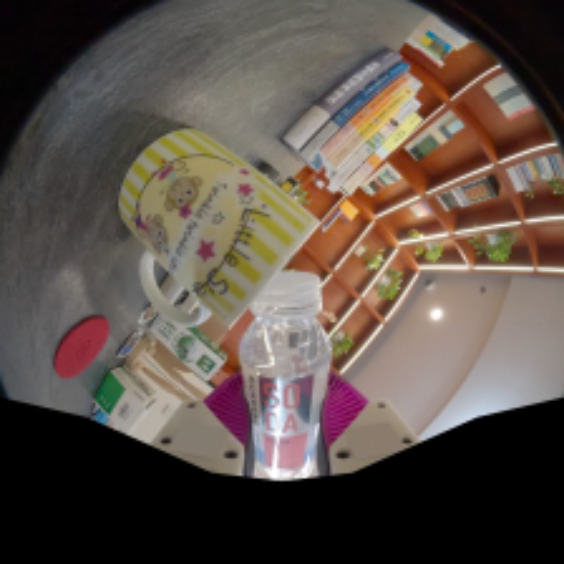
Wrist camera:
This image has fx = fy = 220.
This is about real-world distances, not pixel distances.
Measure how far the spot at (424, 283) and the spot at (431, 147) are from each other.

about 1564 mm

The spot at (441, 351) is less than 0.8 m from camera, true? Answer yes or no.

no

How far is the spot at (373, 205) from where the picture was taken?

about 2158 mm

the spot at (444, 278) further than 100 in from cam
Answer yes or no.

no

